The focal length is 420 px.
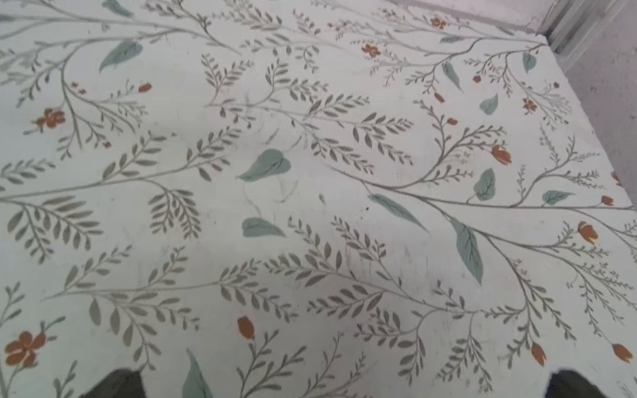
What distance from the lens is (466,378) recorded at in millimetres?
213

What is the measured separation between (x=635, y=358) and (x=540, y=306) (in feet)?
0.197

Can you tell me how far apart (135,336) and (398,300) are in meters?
0.125

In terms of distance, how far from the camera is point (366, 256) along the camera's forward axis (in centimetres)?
23.5

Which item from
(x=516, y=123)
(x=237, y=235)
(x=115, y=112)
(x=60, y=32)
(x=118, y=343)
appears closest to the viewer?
(x=118, y=343)

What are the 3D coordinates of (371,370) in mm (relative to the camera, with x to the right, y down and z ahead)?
(26, 74, 205)

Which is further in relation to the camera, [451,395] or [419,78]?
[419,78]

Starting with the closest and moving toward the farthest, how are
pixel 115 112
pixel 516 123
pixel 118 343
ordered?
pixel 118 343, pixel 115 112, pixel 516 123

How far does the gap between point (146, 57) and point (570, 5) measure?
408 millimetres

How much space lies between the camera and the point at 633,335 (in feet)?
0.808

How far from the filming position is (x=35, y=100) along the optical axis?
0.240 metres

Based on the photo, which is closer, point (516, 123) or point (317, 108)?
point (317, 108)

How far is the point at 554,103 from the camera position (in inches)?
13.92

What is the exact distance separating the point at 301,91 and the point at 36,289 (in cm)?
18.1

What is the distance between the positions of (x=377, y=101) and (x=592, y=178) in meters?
0.177

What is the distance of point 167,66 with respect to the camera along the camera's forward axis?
0.903 ft

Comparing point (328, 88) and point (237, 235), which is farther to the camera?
point (328, 88)

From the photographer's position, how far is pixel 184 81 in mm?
272

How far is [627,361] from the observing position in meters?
0.237

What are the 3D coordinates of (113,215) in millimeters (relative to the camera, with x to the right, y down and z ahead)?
(-99, 6, 216)

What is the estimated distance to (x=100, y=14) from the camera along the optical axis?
0.936 ft

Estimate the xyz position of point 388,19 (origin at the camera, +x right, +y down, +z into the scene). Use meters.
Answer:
(0.064, -0.153, 0.363)

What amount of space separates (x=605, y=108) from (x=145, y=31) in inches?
16.47
